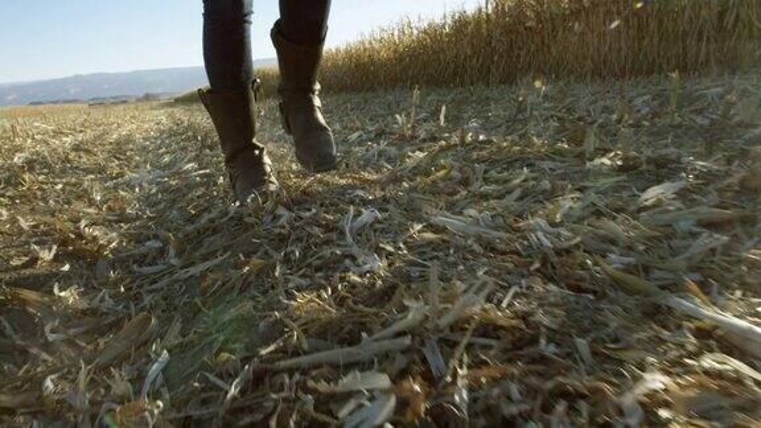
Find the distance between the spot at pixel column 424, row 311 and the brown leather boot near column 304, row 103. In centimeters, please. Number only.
93.0

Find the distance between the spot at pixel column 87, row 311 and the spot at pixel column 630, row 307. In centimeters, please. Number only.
91.4

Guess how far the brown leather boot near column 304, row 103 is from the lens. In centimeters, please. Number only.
202.6

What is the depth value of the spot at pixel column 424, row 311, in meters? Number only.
1.232

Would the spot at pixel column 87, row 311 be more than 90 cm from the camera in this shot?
yes

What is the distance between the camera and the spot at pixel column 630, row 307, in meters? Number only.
1.242

